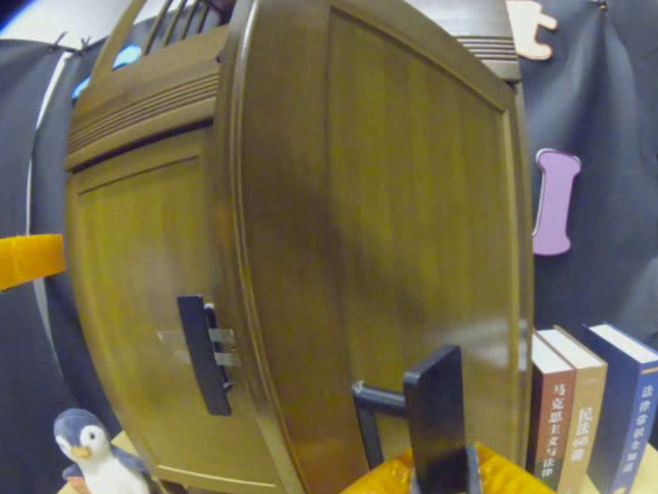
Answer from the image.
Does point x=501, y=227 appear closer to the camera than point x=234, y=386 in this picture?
Yes.
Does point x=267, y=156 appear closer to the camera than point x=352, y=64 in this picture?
Yes.
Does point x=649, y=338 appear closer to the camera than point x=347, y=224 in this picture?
No.
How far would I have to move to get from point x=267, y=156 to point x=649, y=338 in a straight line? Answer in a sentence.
I get 115.1 cm.
